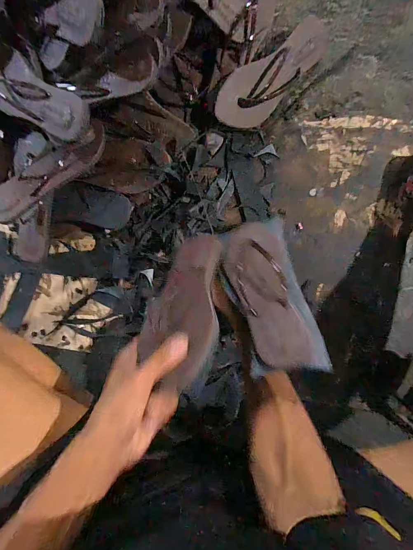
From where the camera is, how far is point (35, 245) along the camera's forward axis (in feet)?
1.97

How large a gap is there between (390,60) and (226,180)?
0.38 metres

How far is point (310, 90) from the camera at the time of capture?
22.70 inches

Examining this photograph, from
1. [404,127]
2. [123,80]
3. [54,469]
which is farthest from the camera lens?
[404,127]

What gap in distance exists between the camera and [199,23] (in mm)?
496

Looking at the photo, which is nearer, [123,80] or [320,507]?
[320,507]

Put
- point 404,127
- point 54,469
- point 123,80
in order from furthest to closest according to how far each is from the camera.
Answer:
point 404,127, point 123,80, point 54,469

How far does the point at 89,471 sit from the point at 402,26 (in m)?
0.86

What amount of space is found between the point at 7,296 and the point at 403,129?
0.85 m

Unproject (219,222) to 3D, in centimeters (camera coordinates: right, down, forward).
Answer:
(2.5, -10.2, 57.8)

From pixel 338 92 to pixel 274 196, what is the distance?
9.18 inches

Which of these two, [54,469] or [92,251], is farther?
[92,251]

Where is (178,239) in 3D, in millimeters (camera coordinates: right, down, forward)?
(-55, -70, 589)

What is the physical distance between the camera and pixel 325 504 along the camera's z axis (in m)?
0.30

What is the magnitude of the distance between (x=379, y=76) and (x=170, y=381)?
66.1cm

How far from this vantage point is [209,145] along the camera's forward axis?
1.837 ft

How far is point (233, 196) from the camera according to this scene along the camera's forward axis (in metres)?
0.58

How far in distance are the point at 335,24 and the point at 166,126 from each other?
1.255 ft

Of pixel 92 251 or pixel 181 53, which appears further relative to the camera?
pixel 92 251

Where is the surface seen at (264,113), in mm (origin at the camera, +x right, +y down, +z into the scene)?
(111, -311, 568)

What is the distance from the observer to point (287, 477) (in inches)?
12.44

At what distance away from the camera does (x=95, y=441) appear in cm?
28.8

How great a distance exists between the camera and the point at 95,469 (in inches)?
11.20
